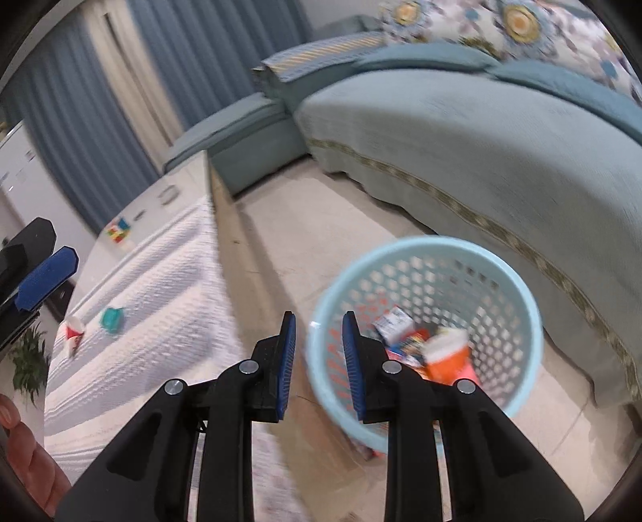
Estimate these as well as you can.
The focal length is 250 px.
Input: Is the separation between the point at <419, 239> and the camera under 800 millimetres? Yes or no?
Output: yes
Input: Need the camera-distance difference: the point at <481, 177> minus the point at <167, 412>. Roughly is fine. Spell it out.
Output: three hundred fifty-four millimetres
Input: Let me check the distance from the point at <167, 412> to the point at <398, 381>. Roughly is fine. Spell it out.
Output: seventy-five millimetres
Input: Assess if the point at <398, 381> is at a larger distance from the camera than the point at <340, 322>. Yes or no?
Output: no
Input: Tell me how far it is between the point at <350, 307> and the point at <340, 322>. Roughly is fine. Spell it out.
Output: twenty-eight millimetres
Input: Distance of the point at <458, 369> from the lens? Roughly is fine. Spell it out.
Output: two hundred eighty-six millimetres
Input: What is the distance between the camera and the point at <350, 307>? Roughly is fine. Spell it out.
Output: three hundred forty-two millimetres
